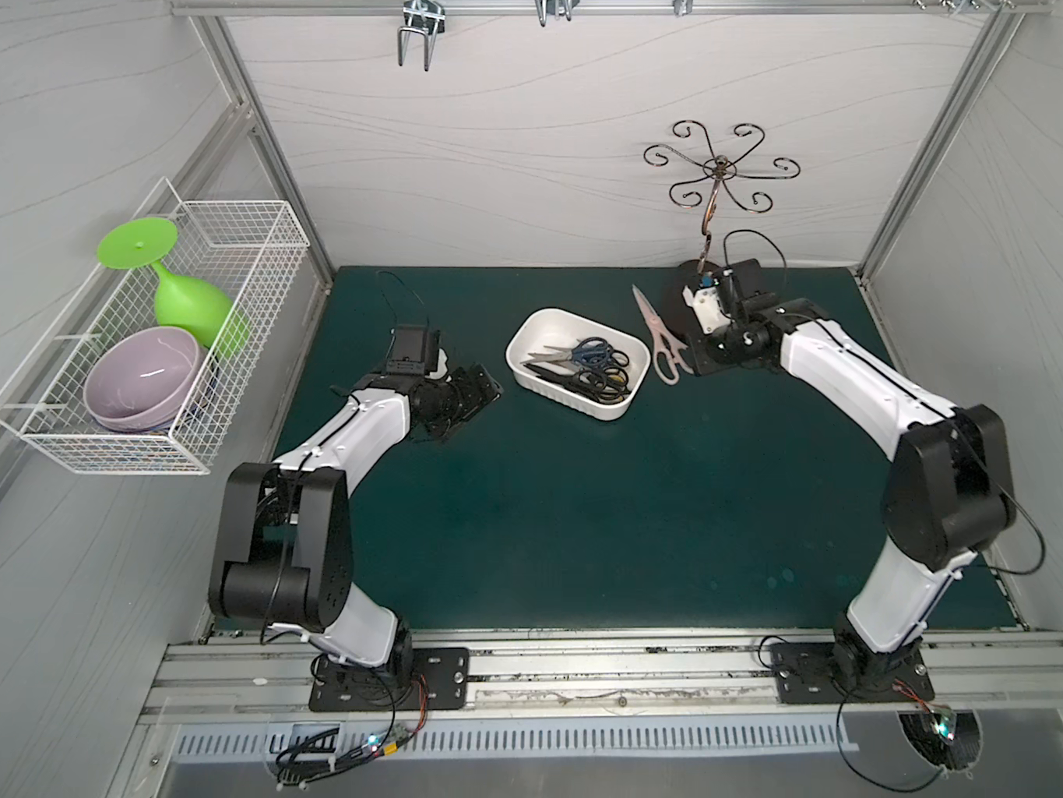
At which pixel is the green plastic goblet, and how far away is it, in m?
(209, 315), 0.641 m
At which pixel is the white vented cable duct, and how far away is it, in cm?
(233, 746), 71.2 cm
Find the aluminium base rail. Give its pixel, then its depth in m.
(252, 683), 0.766 m
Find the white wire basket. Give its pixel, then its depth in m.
(184, 317), 0.647 m
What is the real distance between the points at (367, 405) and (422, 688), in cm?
40.7
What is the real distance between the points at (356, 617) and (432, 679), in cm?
25.2
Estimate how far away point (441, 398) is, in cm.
78.9
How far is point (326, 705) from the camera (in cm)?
73.4
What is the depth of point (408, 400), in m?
0.657
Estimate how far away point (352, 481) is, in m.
0.487
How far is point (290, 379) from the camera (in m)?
1.127
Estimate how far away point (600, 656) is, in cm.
77.8
